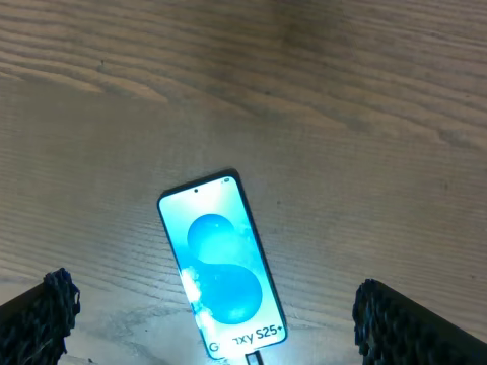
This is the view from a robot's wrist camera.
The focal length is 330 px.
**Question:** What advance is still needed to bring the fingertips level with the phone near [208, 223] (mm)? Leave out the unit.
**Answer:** 174

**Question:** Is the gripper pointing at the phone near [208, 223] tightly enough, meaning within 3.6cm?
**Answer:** No.

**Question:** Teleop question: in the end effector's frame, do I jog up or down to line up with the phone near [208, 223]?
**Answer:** down

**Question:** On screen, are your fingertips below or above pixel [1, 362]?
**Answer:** Above.

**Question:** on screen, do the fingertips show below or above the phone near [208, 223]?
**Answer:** Below.

